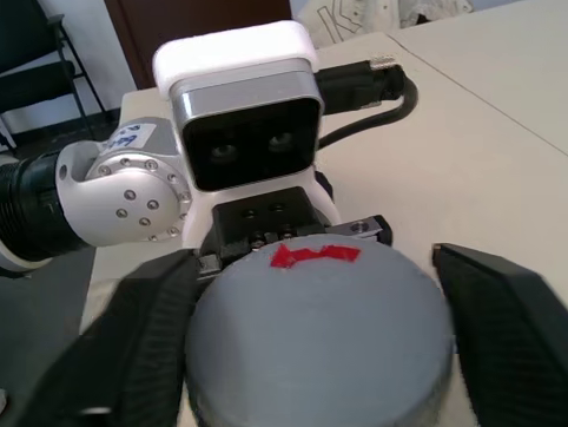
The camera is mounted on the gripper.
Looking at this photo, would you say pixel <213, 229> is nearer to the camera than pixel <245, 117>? Nope.
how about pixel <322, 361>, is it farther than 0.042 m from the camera Yep.
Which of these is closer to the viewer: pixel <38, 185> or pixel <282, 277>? Pixel <282, 277>.
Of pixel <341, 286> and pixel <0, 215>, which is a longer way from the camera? Pixel <0, 215>.
